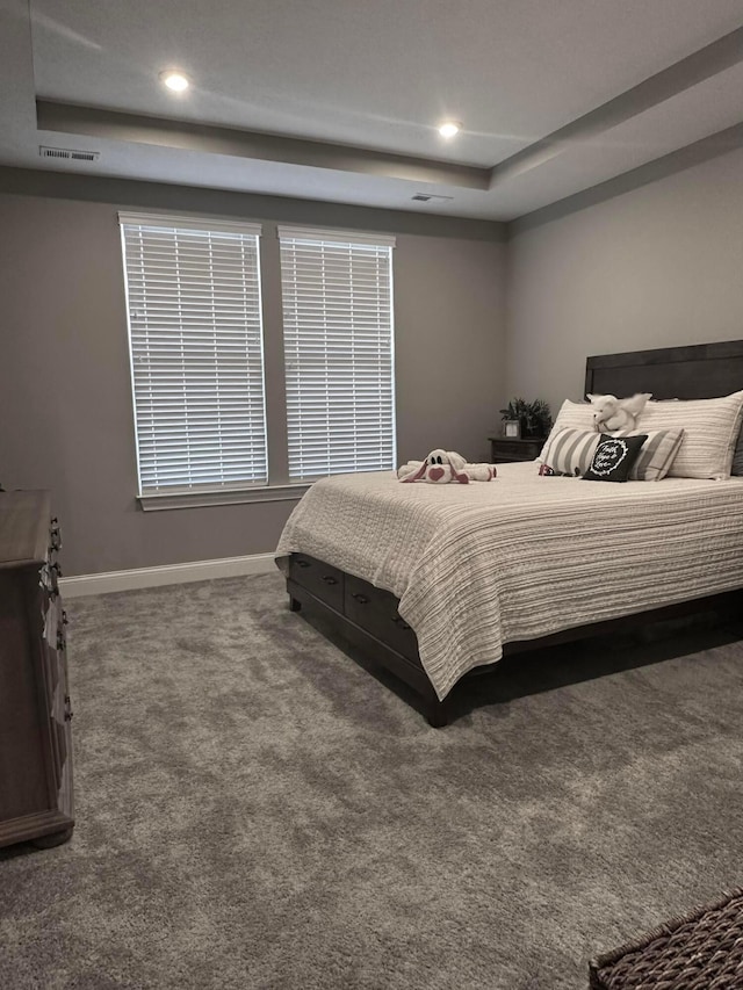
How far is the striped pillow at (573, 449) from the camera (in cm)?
369.5
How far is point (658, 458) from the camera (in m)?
3.391
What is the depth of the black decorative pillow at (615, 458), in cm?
341.4
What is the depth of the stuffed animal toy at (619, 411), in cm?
369.9
